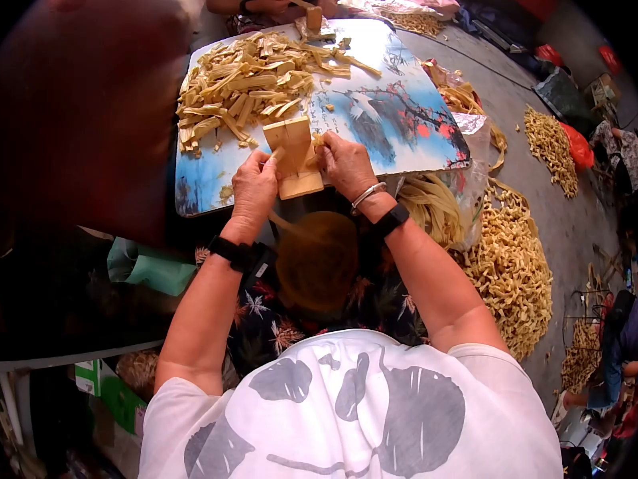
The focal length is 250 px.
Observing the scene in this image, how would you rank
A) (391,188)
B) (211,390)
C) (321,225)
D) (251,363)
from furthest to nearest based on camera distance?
1. (321,225)
2. (391,188)
3. (251,363)
4. (211,390)

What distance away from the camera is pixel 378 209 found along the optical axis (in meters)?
0.322

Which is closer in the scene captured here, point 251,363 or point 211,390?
point 211,390

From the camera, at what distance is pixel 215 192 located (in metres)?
0.407

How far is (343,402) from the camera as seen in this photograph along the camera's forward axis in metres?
0.226

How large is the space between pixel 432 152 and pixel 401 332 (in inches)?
13.96

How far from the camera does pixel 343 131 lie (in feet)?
1.402

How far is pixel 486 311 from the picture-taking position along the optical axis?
0.251 m

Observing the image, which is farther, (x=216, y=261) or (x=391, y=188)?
(x=391, y=188)

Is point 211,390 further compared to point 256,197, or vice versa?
point 256,197

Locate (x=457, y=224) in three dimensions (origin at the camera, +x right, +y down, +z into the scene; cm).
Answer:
(41.1, -5.1, 64.5)

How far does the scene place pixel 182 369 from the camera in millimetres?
225

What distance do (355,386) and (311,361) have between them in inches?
2.68

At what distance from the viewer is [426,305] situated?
29.8 cm

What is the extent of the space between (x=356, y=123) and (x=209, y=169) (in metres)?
0.291

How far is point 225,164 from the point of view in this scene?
41.9cm

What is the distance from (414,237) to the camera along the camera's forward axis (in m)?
0.306

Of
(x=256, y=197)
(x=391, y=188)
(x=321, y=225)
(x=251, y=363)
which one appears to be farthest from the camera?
(x=321, y=225)

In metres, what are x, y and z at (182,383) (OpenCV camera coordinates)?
(-0.148, 0.155, 0.203)

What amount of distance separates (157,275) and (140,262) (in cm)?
14.0

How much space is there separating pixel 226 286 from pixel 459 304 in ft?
0.966

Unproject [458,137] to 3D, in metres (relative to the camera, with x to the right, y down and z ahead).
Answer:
(0.293, -0.217, 0.424)

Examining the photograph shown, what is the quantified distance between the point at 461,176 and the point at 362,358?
1.814ft
